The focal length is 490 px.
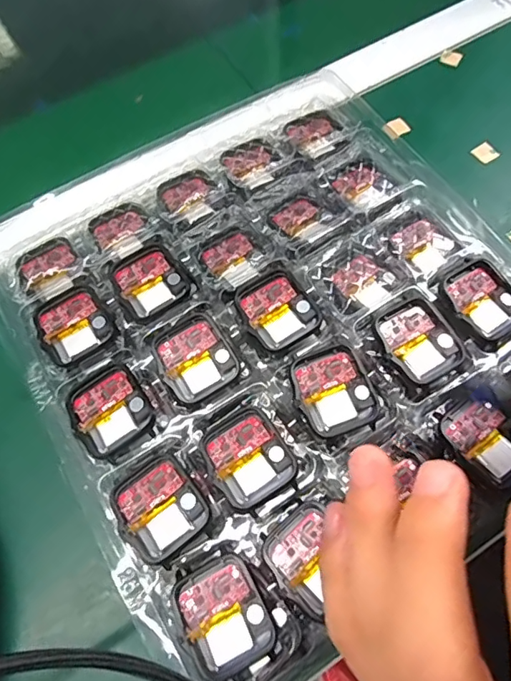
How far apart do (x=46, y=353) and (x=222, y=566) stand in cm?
14.5

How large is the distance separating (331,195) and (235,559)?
216mm

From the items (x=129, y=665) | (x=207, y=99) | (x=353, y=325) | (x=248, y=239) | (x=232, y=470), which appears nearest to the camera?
(x=129, y=665)

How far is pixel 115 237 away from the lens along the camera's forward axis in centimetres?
30.2

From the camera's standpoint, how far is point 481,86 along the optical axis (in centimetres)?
38.4

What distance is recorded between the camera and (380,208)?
0.30 m

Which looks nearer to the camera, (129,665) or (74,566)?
(129,665)

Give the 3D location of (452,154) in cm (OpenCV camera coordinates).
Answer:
(14.7, -13.8, 36.2)

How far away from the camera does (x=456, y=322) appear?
25.6 cm

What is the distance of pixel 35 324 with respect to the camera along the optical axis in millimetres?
270

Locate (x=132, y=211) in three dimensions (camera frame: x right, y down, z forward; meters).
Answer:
(-0.078, -0.082, 0.308)

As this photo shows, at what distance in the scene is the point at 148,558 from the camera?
0.22 meters

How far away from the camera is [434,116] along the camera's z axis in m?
0.37

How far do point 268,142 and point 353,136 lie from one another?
0.186ft

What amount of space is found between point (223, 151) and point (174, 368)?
6.15 inches

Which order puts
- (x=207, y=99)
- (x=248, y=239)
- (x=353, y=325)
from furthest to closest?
(x=207, y=99)
(x=248, y=239)
(x=353, y=325)

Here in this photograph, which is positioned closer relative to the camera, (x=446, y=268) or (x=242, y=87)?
(x=446, y=268)

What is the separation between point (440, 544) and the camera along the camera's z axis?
12.1cm

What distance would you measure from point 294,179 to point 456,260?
0.11 meters

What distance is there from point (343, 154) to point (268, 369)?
157 mm

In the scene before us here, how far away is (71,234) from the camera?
0.30 metres

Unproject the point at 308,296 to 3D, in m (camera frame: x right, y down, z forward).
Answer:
(0.030, -0.025, 0.272)

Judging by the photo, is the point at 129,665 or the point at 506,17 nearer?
the point at 129,665
